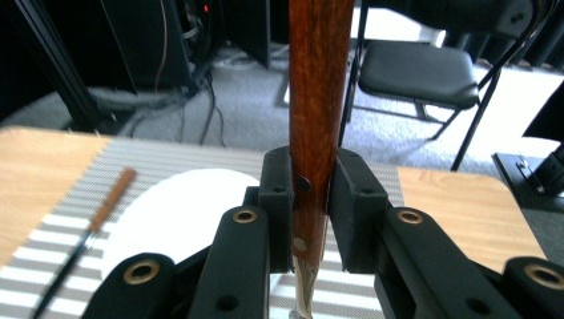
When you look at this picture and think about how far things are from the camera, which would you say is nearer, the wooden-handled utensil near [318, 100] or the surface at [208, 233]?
the wooden-handled utensil near [318, 100]

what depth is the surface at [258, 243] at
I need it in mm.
approximately 62 mm

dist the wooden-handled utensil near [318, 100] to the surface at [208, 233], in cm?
approximately 30.2 cm

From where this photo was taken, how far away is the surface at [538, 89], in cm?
approximately 167.6 cm

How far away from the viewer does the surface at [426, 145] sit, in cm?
approximately 132.2 cm

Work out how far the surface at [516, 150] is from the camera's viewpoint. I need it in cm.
approximately 130.6 cm

